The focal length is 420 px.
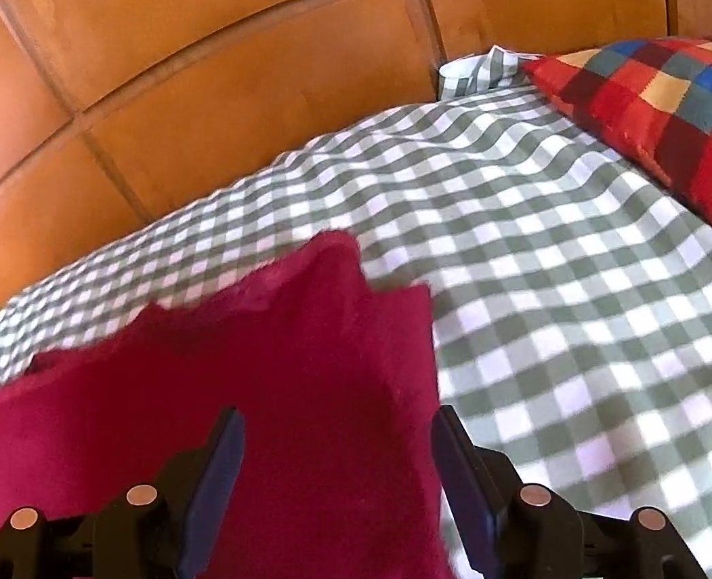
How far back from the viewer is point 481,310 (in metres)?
0.209

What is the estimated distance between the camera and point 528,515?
69 millimetres

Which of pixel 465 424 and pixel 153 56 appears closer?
pixel 465 424

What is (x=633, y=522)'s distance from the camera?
62 millimetres

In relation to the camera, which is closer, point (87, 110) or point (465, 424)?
point (465, 424)

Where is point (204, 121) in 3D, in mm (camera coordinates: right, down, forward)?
(-164, -188, 416)

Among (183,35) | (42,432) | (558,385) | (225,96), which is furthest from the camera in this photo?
(225,96)

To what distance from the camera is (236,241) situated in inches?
12.87

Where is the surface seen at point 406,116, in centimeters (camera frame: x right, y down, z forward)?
(4.8, -16.3, 37.0)

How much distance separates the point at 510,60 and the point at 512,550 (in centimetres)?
42.5

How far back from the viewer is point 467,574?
0.129 m

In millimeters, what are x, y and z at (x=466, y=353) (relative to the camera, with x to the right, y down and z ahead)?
(54, 31, 199)

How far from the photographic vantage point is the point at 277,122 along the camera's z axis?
43.5cm

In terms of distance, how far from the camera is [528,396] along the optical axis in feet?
0.567

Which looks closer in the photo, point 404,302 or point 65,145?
point 404,302

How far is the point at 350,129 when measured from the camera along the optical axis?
0.403 metres

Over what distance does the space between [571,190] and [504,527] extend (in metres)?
0.243

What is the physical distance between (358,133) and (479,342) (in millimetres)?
247

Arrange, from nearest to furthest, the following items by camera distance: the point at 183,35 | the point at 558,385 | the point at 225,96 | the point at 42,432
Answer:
the point at 558,385 → the point at 42,432 → the point at 183,35 → the point at 225,96

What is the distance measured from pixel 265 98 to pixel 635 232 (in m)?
0.375

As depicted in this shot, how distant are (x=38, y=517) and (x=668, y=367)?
0.777ft

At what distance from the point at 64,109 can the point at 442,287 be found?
448 millimetres

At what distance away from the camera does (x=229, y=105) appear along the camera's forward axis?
41.1 cm
